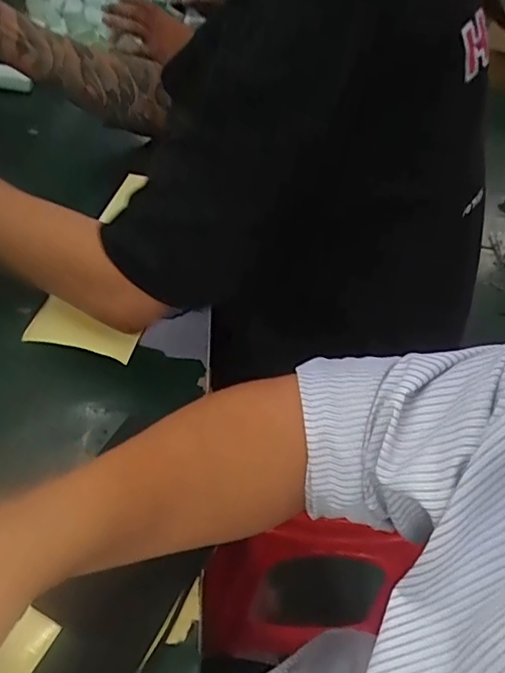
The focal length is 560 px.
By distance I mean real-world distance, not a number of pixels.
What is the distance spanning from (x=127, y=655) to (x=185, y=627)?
0.06 metres

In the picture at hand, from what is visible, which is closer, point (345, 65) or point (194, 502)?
point (194, 502)

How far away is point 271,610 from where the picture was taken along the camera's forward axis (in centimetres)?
112.1

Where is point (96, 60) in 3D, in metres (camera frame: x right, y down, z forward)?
(-0.190, -0.336, 0.668)

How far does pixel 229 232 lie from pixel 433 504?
25.26 inches

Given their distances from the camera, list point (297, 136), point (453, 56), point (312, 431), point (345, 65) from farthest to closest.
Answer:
point (297, 136) > point (345, 65) > point (453, 56) > point (312, 431)

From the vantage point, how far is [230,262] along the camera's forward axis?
859 mm

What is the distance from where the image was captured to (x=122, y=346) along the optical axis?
486mm

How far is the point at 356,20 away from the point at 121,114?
16.44 inches

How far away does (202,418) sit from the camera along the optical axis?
325mm

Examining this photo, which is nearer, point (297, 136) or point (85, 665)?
point (85, 665)

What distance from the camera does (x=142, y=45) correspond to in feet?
3.00

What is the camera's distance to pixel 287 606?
1.12 metres

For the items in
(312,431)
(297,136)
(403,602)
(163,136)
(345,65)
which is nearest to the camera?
(403,602)

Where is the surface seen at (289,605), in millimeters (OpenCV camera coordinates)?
(73, 537, 1116)

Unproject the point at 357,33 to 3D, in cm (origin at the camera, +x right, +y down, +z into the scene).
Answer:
(7.4, -21.5, 39.8)

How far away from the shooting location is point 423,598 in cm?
28.6

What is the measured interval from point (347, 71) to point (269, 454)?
334 mm

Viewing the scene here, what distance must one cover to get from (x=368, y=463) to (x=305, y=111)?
0.40m

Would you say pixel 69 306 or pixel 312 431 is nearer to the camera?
pixel 312 431

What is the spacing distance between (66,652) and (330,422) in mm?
232

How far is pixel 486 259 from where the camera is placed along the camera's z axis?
7.018ft

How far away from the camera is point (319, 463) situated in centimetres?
33.9
